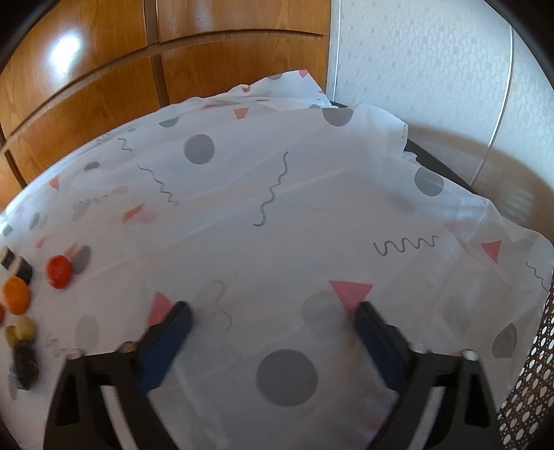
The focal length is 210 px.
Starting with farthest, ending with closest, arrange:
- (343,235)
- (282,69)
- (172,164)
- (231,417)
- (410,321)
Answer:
(282,69), (172,164), (343,235), (410,321), (231,417)

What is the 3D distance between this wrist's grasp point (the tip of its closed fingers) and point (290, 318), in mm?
19

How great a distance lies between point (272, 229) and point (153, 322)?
0.336 feet

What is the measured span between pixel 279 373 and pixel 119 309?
0.111 meters

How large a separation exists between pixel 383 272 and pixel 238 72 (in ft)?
1.441

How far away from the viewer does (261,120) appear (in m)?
0.174

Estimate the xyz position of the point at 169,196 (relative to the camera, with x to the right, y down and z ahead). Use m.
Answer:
(-0.097, -0.043, 0.182)

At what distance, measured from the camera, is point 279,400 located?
8.4cm

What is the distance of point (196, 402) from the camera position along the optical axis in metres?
0.082

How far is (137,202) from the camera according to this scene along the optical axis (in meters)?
0.181

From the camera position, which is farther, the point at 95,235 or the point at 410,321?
the point at 95,235

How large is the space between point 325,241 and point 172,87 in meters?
0.398

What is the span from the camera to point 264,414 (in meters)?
0.079

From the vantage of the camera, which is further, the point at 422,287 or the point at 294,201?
the point at 294,201

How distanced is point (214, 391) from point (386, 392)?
9.2cm

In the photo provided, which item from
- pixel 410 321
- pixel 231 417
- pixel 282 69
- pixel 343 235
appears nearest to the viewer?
pixel 231 417

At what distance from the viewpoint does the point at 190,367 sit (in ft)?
0.309

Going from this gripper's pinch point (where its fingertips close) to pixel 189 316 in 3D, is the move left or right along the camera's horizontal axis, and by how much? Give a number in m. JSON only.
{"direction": "left", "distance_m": 0.047}

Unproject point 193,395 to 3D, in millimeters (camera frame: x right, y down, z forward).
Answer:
(-41, 80, 84)

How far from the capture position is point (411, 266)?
0.431ft

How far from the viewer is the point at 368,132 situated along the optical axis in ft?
0.561

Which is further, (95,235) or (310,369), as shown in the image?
(95,235)

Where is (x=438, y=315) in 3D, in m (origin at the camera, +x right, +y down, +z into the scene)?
(0.113, 0.050, 0.105)

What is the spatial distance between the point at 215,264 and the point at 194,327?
0.144 ft

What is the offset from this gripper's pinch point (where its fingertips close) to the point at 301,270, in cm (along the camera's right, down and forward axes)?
(1.8, -1.9, 0.4)

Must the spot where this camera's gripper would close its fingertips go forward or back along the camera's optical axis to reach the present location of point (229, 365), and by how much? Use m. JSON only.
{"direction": "back", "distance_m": 0.033}

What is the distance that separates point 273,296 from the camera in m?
0.122
